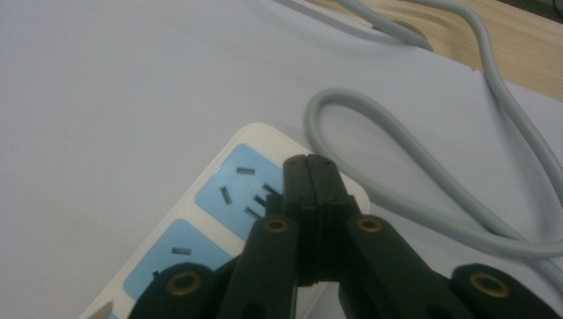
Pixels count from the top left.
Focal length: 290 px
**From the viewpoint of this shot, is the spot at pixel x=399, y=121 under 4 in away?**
Nope.

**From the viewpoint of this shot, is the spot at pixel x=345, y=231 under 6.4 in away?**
Yep.

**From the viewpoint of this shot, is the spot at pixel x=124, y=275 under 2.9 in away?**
Nope.

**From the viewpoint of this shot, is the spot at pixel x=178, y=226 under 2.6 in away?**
Nope.

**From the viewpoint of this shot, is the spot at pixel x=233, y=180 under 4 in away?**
Nope.

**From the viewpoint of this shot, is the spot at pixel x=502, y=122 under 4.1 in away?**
Nope.

